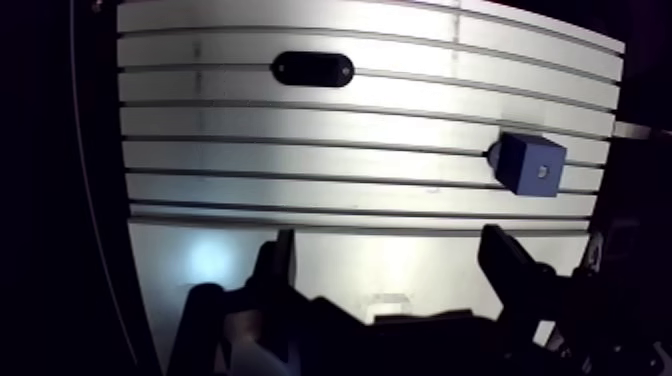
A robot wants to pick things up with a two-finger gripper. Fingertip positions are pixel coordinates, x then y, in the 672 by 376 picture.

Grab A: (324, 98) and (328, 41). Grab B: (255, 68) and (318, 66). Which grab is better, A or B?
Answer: A

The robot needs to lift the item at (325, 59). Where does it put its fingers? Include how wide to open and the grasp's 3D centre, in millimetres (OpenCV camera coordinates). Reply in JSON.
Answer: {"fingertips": [[310, 92], [313, 42]], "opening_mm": 67, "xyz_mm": [-12, -160, 478]}

